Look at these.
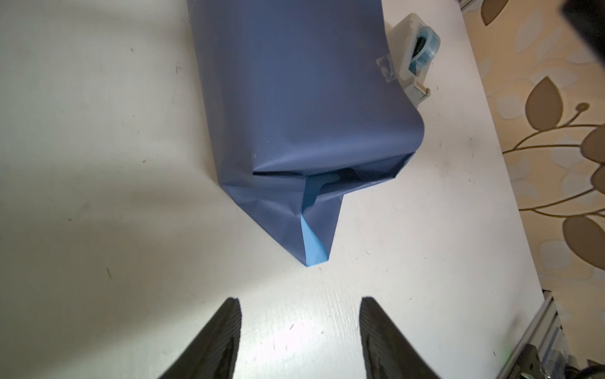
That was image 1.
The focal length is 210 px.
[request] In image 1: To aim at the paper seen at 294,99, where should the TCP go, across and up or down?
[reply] Left by 0.4 cm; up by 7.6 cm.
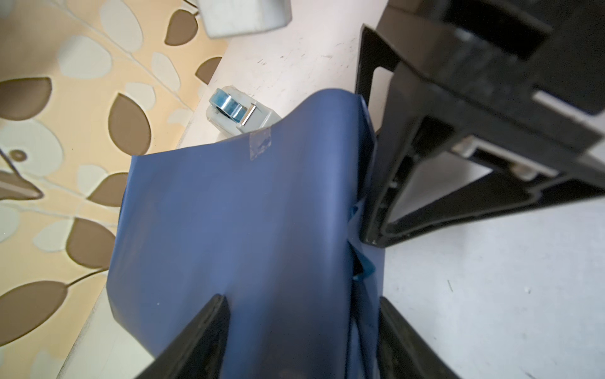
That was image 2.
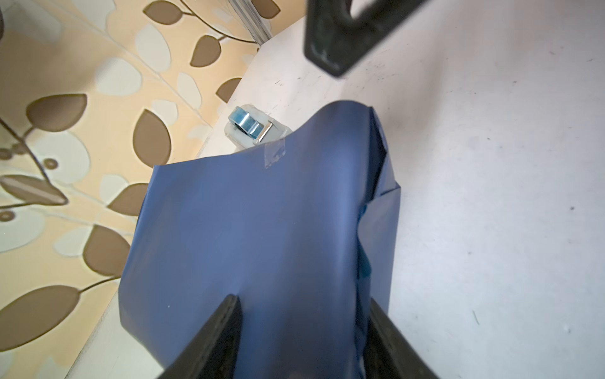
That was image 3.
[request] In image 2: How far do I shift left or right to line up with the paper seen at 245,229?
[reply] Left by 3.0 cm.
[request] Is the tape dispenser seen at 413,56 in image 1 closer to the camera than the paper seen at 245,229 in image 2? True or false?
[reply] False.
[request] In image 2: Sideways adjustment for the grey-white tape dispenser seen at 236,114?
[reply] Left by 8.2 cm.
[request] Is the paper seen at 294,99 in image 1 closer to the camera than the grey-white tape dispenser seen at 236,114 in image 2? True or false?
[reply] True.
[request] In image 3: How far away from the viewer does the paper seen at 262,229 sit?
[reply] 11.6 cm.
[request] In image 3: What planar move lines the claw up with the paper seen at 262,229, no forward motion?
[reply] Left by 2.2 cm; up by 1.7 cm.
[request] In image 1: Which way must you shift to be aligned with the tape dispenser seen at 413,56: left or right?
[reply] Right.
